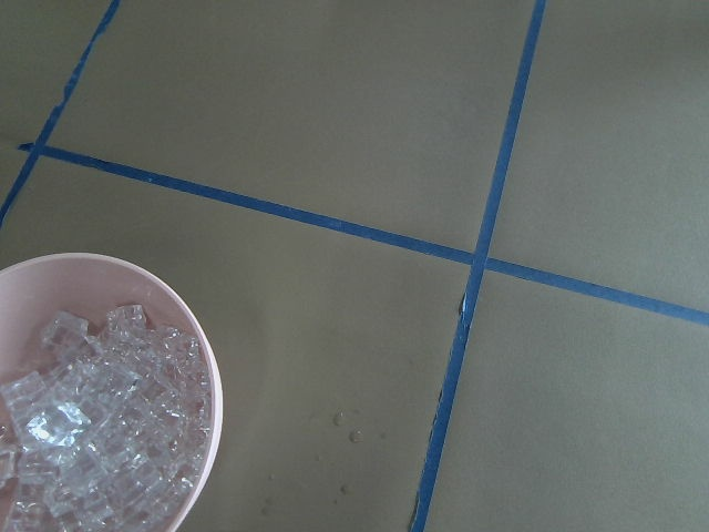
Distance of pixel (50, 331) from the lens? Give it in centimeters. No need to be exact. 37
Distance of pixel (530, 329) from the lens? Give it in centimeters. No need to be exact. 39
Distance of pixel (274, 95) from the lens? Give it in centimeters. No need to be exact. 47
